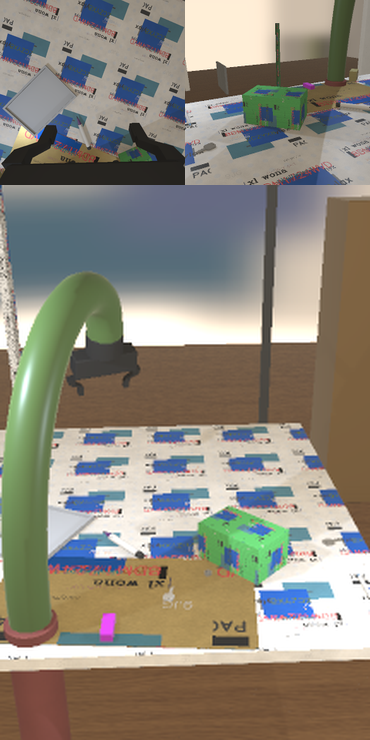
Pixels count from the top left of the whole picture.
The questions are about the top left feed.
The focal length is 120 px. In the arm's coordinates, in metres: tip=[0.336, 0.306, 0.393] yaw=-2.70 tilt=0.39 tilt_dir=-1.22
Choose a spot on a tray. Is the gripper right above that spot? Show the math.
Tray: pixel (39, 101)
Going straight down, the gripper lands at: (88, 92)
Error right in the image ~ -0.172 m
Error up in the image ~ -0.027 m
Image right, in the arm's axes = (cos(yaw), sin(yaw)) = (cos(-2.70), sin(-2.70)) = (-0.904, -0.427)
Image up, in the arm's axes = (-sin(yaw), cos(yaw)) = (0.427, -0.904)
Move = error right * image right + error up * image up = -0.172 * (-0.904, -0.427) + (-0.027) * (0.427, -0.904) = (0.144, 0.098) m
New position = tip + move = (0.336, 0.306) + (0.144, 0.098) = (0.480, 0.404) m
Length of the move = sqrt(0.144**2 + 0.098**2) = 0.174 m
Lined up (within 0.02 m)? 0.174 >= 0.02, so no
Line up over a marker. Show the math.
Marker: pixel (84, 134)
Going straight down, the gripper lands at: (88, 92)
Error right in the image ~ -0.021 m
Error up in the image ~ -0.150 m
Image right, in the arm's axes = (cos(yaw), sin(yaw)) = (cos(-2.70), sin(-2.70)) = (-0.904, -0.427)
Image up, in the arm's axes = (-sin(yaw), cos(yaw)) = (0.427, -0.904)
Move = error right * image right + error up * image up = -0.021 * (-0.904, -0.427) + (-0.150) * (0.427, -0.904) = (-0.045, 0.145) m
New position = tip + move = (0.336, 0.306) + (-0.045, 0.145) = (0.291, 0.451) m
Length of the move = sqrt((-0.045)**2 + 0.145**2) = 0.152 m
Lined up before moving (within 0.02 m)? 0.152 >= 0.02, so no
